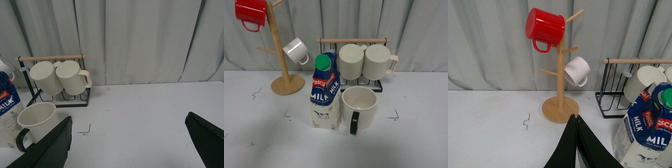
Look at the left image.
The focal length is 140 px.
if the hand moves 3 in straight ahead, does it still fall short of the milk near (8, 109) Yes.
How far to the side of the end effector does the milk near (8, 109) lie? Left 25.5 cm.
